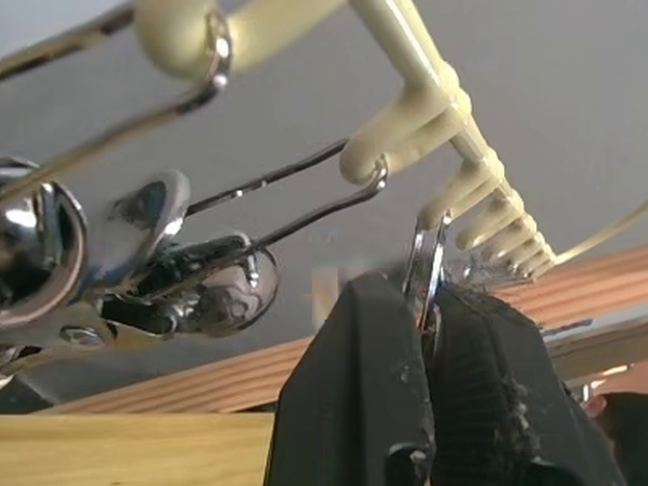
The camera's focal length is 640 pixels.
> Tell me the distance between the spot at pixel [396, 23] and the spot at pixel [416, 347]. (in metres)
0.044
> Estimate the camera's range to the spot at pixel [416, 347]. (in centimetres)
7.2
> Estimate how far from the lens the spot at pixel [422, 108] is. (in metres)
0.099
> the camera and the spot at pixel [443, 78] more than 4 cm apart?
Yes
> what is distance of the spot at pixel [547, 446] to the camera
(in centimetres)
6.1
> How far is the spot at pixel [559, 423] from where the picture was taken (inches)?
2.5
